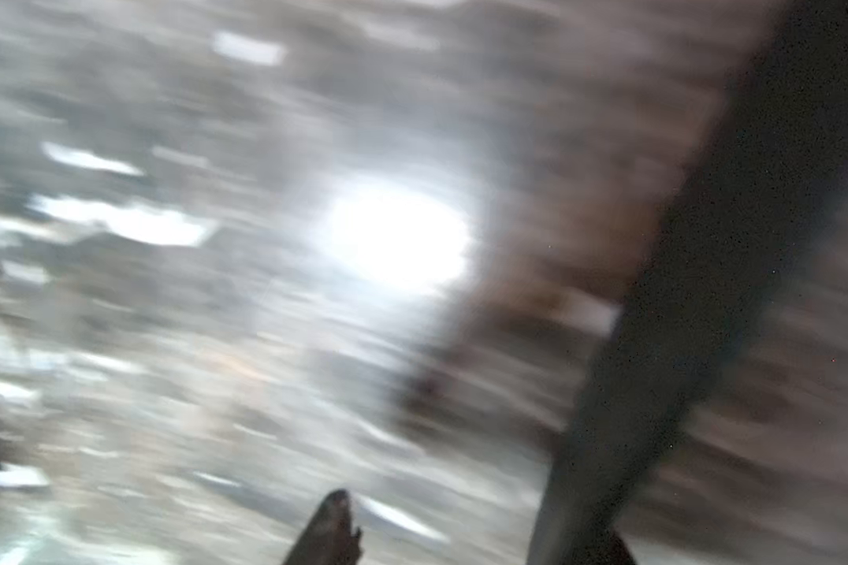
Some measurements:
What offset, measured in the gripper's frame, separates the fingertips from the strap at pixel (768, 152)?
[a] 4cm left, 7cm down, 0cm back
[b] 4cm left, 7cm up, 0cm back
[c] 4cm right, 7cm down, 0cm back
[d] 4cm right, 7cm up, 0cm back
d
